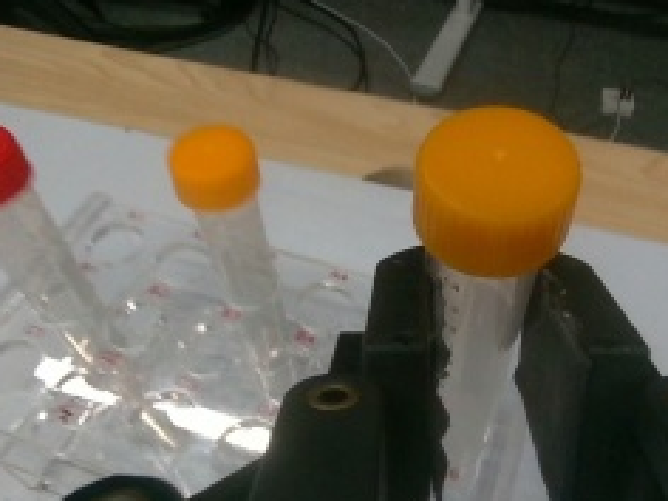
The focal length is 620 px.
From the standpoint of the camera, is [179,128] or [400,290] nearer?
[400,290]

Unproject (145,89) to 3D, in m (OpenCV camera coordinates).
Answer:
(-0.119, -0.104, 0.421)

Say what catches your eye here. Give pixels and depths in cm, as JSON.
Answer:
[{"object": "rack", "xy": [103, 397], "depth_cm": 17.1}]

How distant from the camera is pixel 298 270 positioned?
7.59 inches

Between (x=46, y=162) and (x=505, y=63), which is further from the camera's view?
(x=505, y=63)

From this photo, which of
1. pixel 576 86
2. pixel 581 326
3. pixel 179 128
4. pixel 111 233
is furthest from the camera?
pixel 576 86

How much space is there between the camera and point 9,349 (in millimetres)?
179

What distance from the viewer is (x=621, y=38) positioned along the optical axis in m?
1.529

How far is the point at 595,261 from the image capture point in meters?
0.278

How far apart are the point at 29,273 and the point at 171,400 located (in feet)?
0.162

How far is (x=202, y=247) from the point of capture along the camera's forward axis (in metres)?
0.202

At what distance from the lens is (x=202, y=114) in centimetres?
40.0

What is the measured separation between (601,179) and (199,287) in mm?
250

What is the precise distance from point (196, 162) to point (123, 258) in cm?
6.4

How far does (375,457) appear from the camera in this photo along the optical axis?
0.196 feet

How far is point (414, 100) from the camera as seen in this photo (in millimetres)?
1405

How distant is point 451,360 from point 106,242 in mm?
149

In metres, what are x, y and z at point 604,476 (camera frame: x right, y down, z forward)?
(0.034, 0.029, 0.073)
